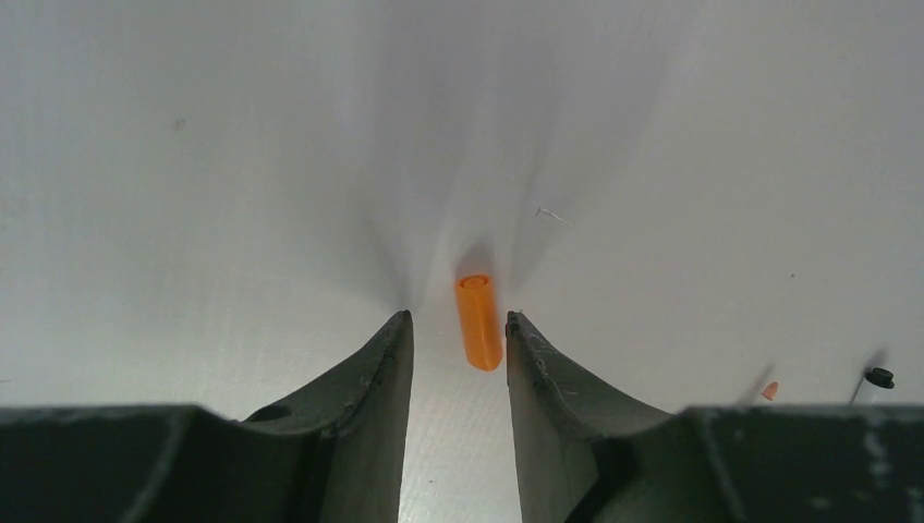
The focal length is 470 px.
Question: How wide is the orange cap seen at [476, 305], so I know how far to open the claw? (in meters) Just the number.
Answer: 0.012

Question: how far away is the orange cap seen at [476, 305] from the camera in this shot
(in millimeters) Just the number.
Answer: 149

